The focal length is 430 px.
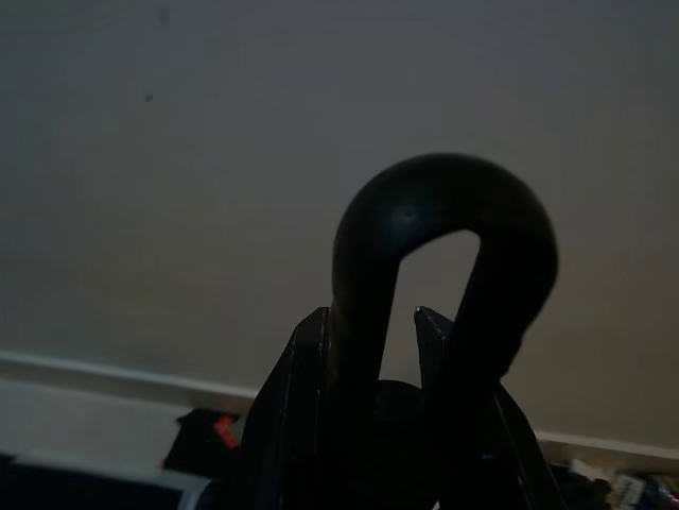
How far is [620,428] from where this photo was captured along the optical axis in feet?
2.625

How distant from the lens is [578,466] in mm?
838

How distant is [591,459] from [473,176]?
0.991 meters

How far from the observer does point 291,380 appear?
7.2cm

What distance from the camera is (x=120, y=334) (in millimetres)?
764

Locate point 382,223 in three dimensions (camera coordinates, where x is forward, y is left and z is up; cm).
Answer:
(6.5, -0.5, 0.5)

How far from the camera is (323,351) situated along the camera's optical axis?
0.250ft

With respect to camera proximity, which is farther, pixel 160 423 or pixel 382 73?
pixel 160 423

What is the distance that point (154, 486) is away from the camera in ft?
2.571

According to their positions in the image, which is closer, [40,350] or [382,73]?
[382,73]

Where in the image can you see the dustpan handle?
(446,244)

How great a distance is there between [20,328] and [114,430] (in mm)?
262

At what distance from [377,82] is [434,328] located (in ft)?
1.297

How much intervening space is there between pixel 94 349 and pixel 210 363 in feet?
0.732

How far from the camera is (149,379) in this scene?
83.5 centimetres

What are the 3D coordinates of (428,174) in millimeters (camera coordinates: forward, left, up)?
(67, -13, 13)

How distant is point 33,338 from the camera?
801 mm

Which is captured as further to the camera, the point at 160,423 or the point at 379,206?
the point at 160,423
